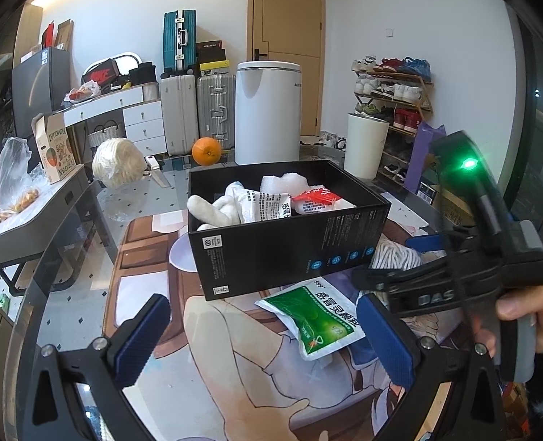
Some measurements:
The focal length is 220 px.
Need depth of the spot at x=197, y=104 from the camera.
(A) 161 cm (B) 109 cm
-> (A)
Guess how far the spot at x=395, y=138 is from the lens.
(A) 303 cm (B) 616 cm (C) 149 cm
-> (C)
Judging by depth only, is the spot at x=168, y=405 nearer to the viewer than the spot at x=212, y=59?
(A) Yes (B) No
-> (A)
